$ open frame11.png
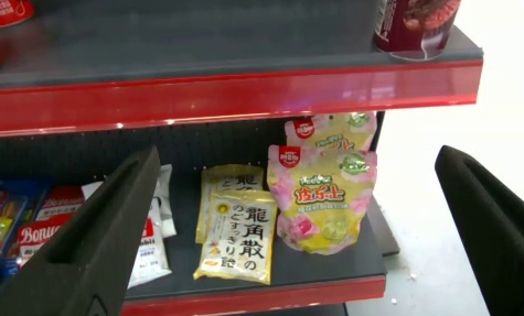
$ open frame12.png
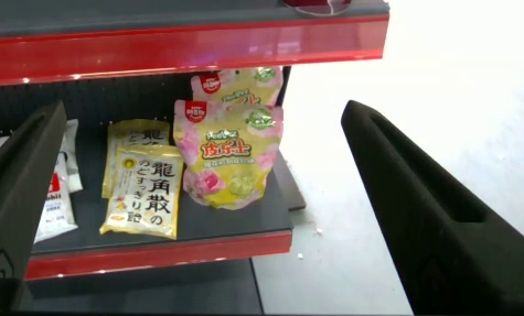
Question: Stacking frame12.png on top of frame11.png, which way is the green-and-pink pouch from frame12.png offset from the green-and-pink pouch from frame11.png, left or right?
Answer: left

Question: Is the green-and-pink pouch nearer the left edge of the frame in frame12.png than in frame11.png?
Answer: yes

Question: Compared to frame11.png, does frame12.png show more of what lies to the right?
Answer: yes

